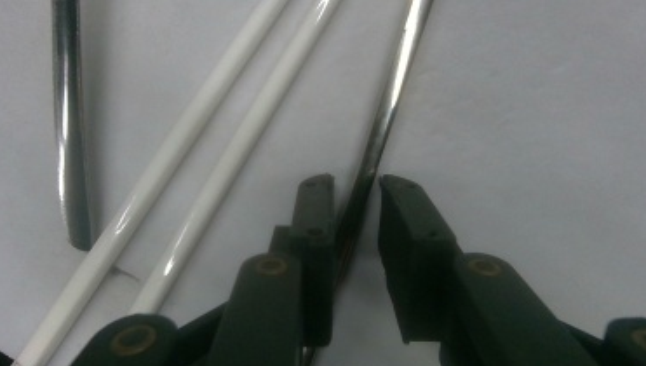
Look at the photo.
In this picture, how far from the camera is the point at (309, 312)?
about 71 mm
Determine the distance from the metal chopstick at (401, 56) to the point at (558, 180).
about 57 mm
Depth of the metal chopstick at (401, 56) from the viewer?
about 104 mm
Give me the range from the camera to the point at (613, 267).
about 110 mm
What's the distance from my viewpoint to the point at (511, 142)?
about 106 mm
